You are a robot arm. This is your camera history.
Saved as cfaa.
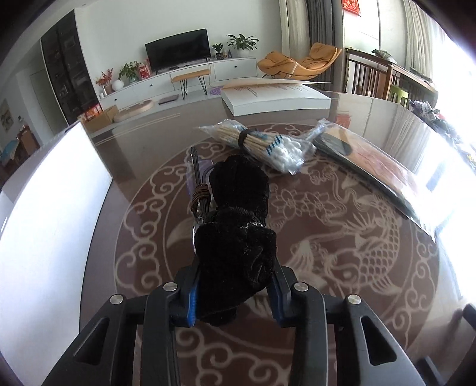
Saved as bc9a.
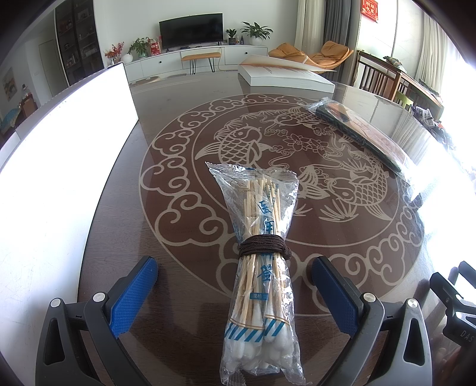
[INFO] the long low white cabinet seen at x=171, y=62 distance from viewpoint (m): 1.938
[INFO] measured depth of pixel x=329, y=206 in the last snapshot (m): 0.143
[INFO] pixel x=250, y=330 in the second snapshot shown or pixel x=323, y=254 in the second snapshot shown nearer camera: pixel x=250, y=330 in the second snapshot shown
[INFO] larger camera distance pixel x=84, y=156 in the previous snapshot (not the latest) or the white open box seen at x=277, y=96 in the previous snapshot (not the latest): white open box seen at x=277, y=96 in the previous snapshot (not the latest)
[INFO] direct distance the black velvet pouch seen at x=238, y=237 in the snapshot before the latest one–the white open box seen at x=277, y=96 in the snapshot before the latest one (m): 0.308
